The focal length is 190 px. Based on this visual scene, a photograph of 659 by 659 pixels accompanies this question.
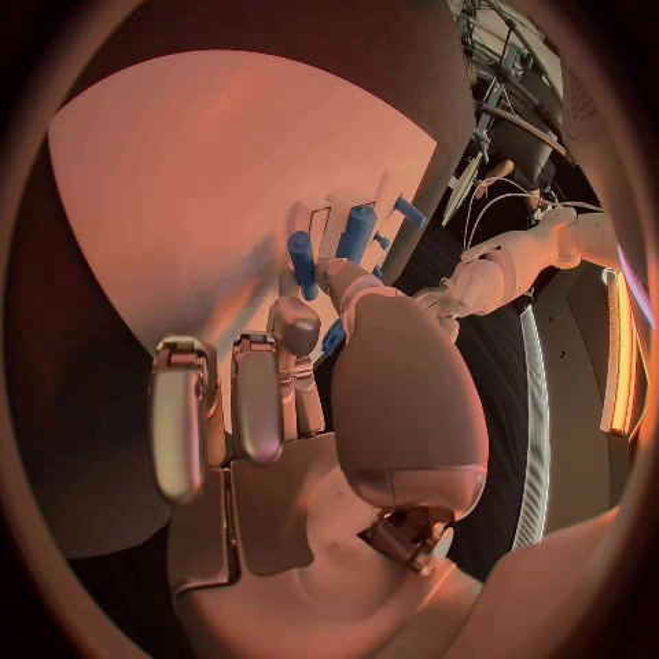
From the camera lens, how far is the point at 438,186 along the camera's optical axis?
39.0 centimetres

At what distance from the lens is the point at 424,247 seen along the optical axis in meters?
1.631

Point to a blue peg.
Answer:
(299, 262)

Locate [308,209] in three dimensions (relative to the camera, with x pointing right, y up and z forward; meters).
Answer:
(-0.010, 0.060, 0.106)

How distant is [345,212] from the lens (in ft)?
0.402

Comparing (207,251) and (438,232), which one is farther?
(438,232)

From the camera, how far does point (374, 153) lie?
128 millimetres

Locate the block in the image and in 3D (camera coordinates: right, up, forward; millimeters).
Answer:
[357,232], at (26, 59, 134)

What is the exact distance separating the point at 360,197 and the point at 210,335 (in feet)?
0.464

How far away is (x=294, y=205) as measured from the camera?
0.107 m

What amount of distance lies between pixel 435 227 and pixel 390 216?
2218mm

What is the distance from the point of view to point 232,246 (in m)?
0.090

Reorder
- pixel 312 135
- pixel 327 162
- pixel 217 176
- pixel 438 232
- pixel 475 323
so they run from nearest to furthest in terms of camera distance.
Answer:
pixel 217 176 < pixel 312 135 < pixel 327 162 < pixel 475 323 < pixel 438 232

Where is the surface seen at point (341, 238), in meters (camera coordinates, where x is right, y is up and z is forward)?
(0.014, 0.058, 0.141)

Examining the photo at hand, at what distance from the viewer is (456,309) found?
323 mm

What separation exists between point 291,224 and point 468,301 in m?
0.354

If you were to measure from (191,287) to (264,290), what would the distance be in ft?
0.191

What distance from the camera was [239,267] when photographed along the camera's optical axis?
0.338ft
